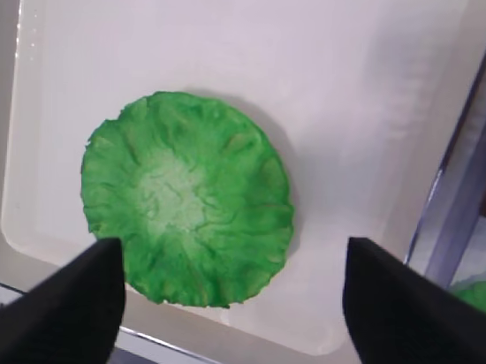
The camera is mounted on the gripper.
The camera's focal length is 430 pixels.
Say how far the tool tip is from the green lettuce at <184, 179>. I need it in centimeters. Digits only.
10.8
